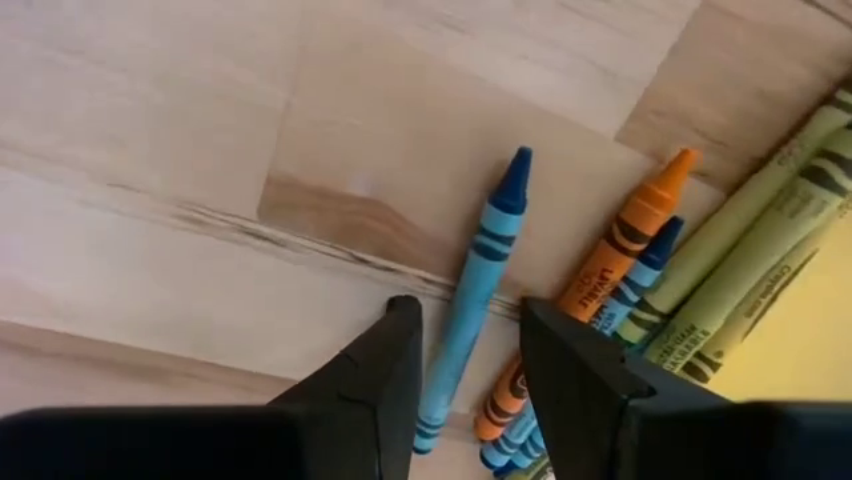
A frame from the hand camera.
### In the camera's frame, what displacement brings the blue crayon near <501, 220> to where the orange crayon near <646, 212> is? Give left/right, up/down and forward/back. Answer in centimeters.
3.2 right, 0.2 up, 0.4 forward

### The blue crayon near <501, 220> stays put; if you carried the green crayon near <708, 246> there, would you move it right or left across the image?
left

